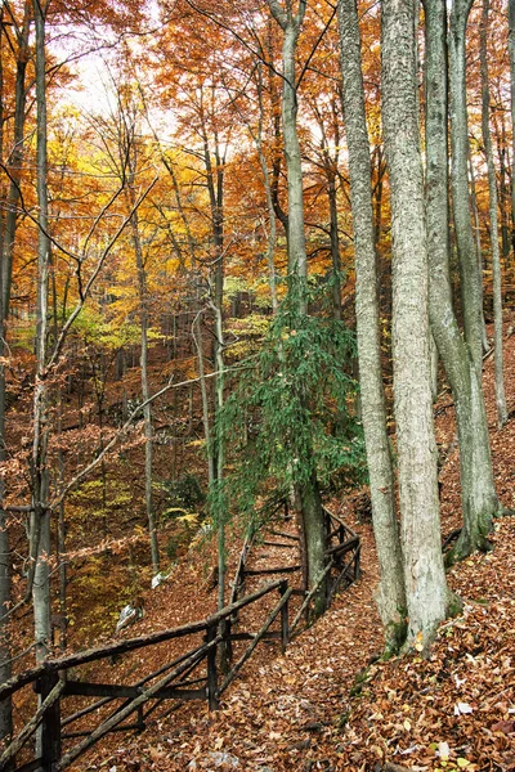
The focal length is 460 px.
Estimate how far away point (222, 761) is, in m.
3.78
